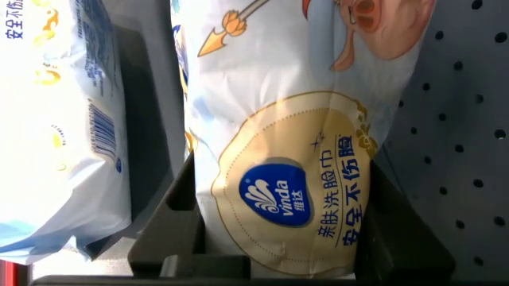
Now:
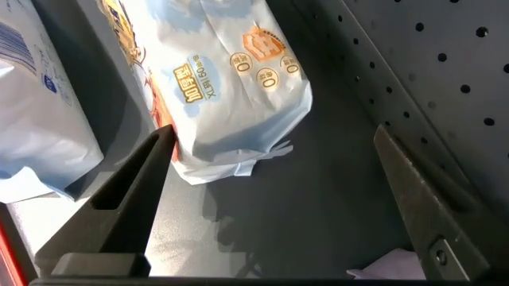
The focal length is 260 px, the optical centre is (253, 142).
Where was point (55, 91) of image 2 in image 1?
[120, 171]
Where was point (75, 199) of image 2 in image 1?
[92, 259]
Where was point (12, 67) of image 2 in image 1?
[104, 161]
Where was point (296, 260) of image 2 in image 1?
out of view
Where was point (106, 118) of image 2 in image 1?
[144, 184]
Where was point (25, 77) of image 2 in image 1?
[108, 168]
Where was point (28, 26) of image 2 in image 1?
[118, 111]
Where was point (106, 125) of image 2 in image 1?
[142, 190]
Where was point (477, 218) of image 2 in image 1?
on the gripper
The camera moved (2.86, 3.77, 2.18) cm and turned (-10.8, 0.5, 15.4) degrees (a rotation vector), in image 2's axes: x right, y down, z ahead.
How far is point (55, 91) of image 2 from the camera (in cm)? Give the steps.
Same point in image 1: (120, 171)
Lens distortion: small
Corrected for the turn = (120, 171) rotated by (10.8, -0.5, -15.4) degrees = (125, 157)
Disparity in x = 125 - 55 = 70 px
Pixels from centre = 125 - 253 = -128 px
Depth = (focal length × move right - pixels from centre × move ahead) / disparity = (260 × 2.86 - (-128) × 2.18) / 70 = (743.6 - (-279.04)) / 70 = 1022.64 / 70 = 14.6 cm
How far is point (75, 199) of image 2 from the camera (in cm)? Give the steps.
Same point in image 1: (92, 259)
Lens distortion: small
Corrected for the turn = (92, 259) rotated by (10.8, -0.5, -15.4) degrees = (129, 240)
Disparity in x = 129 - 75 = 54 px
Pixels from centre = 129 - 253 = -124 px
Depth = (focal length × move right - pixels from centre × move ahead) / disparity = (260 × 2.86 - (-124) × 2.18) / 54 = (743.6 - (-270.32)) / 54 = 1013.92 / 54 = 18.8 cm
